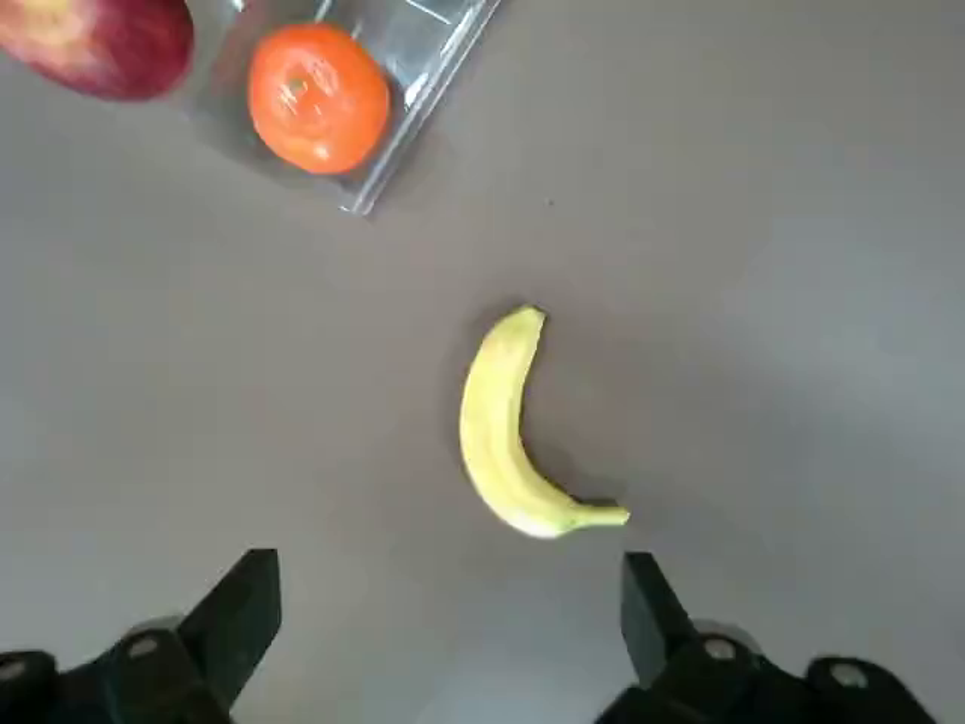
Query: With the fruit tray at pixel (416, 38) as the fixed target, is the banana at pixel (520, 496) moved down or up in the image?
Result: Up
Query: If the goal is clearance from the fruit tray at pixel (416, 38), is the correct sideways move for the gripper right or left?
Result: Right
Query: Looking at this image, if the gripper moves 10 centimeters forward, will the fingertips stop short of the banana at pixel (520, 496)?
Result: Yes
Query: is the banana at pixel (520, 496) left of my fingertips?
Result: No
